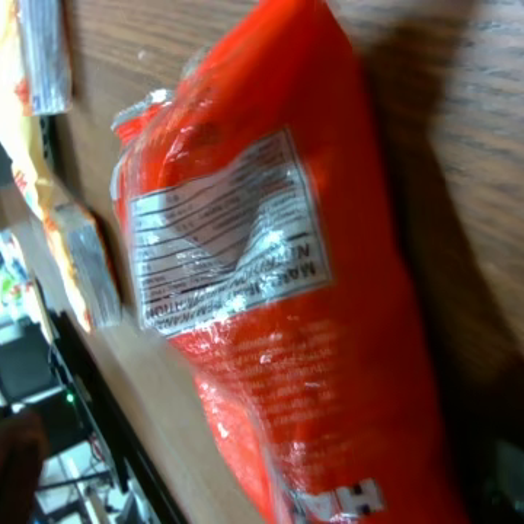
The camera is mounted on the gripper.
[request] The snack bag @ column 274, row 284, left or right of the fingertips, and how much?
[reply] Right: 0.004m
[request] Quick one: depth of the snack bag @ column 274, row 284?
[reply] 0.079m
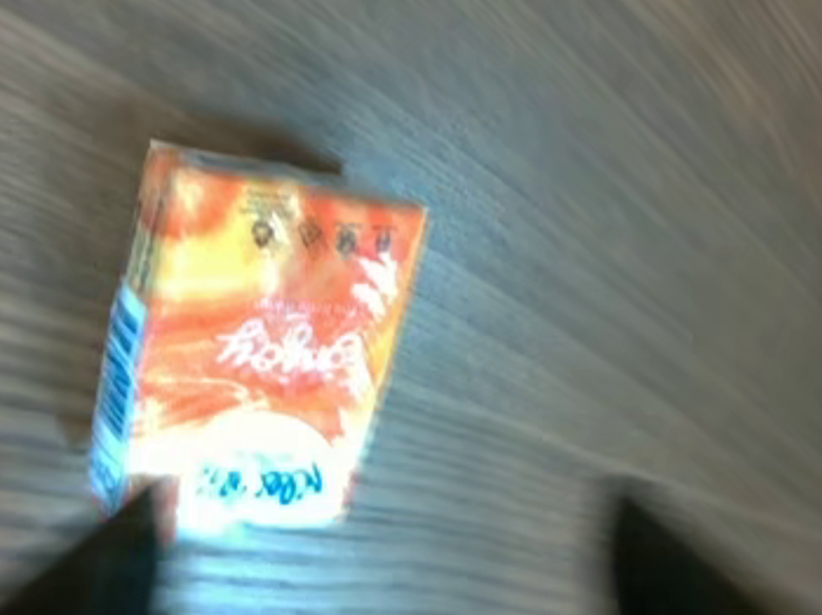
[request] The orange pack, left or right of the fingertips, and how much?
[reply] Left: 0.022m
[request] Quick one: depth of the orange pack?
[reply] 0.139m
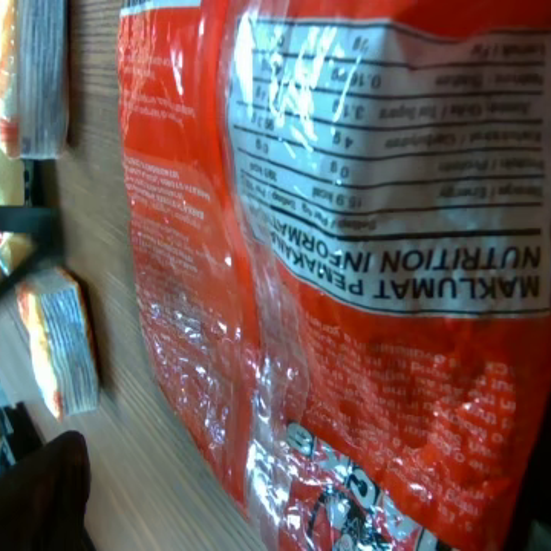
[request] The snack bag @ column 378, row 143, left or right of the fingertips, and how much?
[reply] Right: 0.013m
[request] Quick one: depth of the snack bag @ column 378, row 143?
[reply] 0.054m
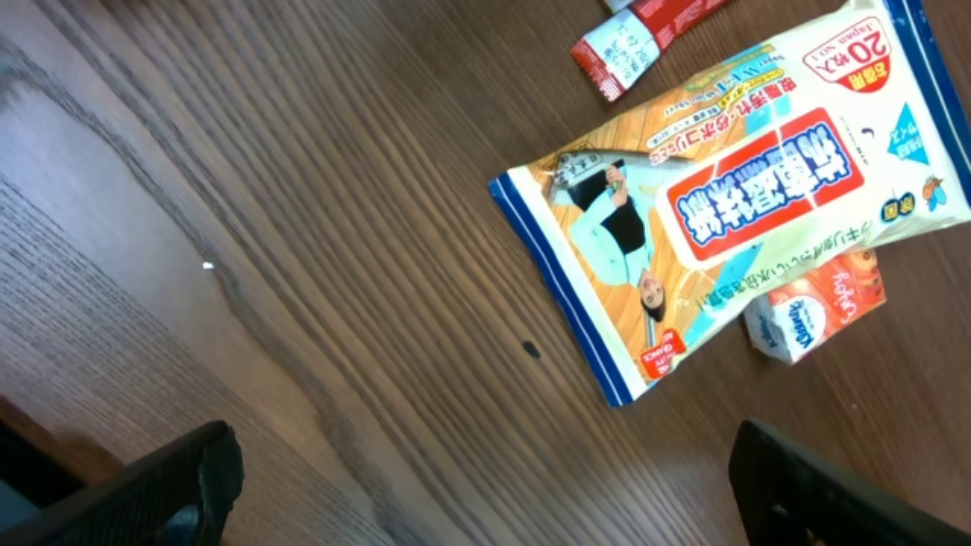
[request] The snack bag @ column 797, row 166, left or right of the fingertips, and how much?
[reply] Right: 0.148m
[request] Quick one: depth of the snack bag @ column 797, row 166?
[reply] 0.232m
